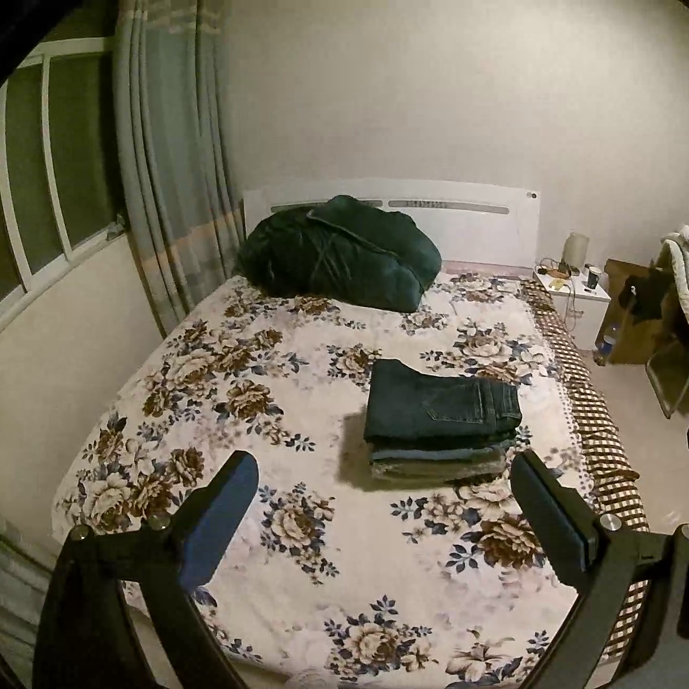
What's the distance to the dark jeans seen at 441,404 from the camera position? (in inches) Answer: 26.4in.
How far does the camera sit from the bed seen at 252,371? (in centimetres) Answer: 103.0cm.
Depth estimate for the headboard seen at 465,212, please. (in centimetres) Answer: 163.1cm.
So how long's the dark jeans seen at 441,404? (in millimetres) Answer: 323mm.
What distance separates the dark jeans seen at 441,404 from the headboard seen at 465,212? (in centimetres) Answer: 136.6cm.
